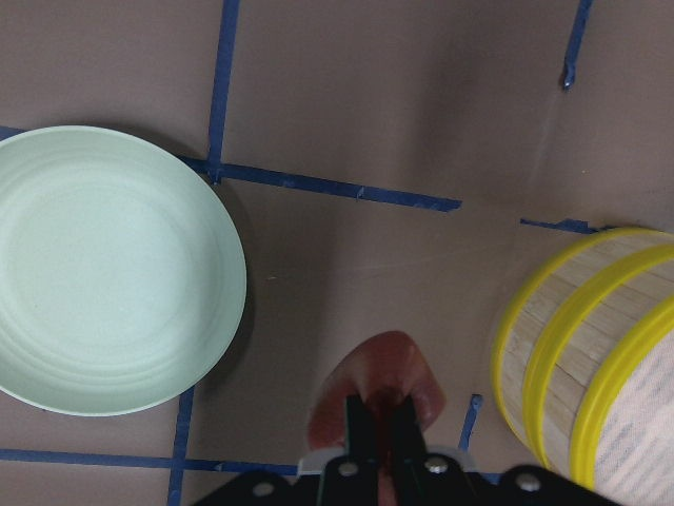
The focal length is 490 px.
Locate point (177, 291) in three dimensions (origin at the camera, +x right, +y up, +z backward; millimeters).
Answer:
(-121, -28, -354)

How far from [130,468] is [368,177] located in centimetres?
29.8

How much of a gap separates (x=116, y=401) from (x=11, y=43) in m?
0.243

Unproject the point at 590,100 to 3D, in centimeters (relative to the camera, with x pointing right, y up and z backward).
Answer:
(18.1, 11.3, -36.3)

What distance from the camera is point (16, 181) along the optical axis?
0.314 meters

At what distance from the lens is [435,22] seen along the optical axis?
330 millimetres

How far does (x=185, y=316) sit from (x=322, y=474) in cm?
27.0

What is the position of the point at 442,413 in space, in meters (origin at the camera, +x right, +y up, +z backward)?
(0.084, -0.140, -0.427)

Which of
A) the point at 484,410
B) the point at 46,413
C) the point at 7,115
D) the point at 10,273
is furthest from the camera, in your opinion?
the point at 484,410

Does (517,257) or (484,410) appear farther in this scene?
(484,410)

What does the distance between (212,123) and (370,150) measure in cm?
11.0

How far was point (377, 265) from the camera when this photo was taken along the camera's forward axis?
37.7 cm

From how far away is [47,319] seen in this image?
0.344 metres

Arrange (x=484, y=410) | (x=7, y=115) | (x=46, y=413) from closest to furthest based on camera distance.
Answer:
(x=7, y=115)
(x=46, y=413)
(x=484, y=410)

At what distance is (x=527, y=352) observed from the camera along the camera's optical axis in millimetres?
364

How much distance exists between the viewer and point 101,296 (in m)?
0.347

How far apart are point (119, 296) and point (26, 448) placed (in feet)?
0.486

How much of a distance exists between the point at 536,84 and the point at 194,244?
269 millimetres

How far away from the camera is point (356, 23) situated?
32.5 centimetres

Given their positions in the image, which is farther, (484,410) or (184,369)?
(484,410)

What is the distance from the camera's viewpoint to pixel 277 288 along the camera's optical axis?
370mm

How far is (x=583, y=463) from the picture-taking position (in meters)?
0.308

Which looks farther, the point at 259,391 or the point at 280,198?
the point at 259,391
